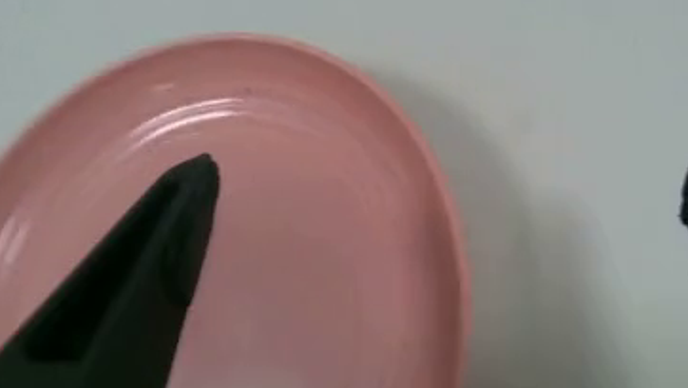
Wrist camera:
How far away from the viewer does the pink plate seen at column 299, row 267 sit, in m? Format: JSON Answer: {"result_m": 0.190}
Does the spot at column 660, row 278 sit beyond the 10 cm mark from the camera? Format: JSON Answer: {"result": true}
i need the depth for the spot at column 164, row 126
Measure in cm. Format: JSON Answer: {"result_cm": 21.0}
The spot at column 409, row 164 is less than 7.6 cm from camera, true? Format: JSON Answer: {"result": false}
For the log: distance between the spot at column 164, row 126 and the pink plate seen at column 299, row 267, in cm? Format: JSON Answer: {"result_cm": 6.6}
